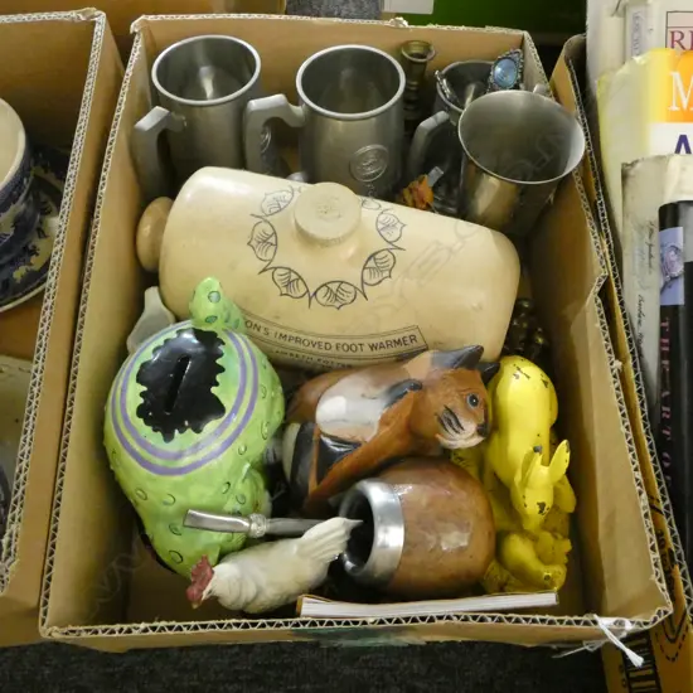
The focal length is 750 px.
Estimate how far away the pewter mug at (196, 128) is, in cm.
67.3
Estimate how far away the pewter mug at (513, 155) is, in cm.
59.9
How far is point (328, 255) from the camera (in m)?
0.489
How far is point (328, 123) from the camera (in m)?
0.598
